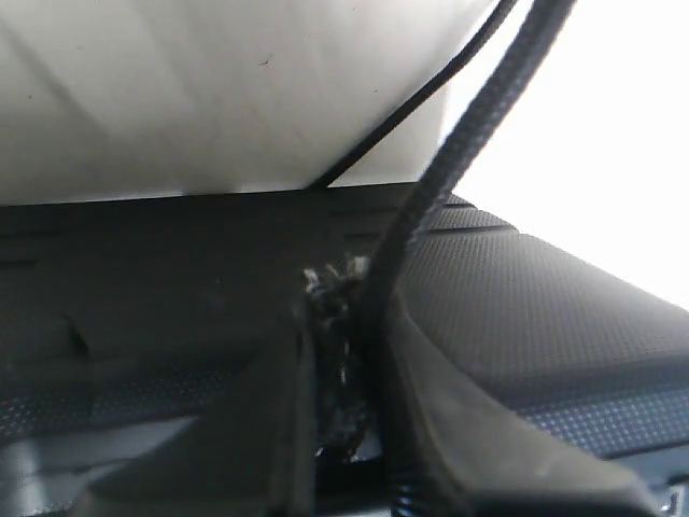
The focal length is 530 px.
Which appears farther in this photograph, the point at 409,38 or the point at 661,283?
the point at 661,283

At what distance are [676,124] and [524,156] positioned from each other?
95 millimetres

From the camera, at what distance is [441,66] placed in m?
0.245

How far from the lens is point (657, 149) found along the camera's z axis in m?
0.340

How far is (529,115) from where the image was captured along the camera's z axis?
0.286 meters

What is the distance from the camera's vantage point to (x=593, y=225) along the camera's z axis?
16.00 inches

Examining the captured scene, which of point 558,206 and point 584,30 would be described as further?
point 558,206

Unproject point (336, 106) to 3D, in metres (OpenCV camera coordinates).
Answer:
(-0.003, -0.061, 0.251)

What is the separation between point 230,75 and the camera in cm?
22.4

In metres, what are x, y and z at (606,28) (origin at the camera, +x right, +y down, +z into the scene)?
(0.122, -0.095, 0.247)

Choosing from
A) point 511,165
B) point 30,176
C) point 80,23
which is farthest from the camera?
point 511,165

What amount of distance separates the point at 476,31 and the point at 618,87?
0.334 feet

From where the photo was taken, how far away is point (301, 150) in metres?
0.270

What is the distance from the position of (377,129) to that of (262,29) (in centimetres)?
8.2

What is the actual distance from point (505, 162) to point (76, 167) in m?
0.230

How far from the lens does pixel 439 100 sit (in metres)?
0.262

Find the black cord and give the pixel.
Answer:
(463,141)

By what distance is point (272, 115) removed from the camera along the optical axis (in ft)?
0.812
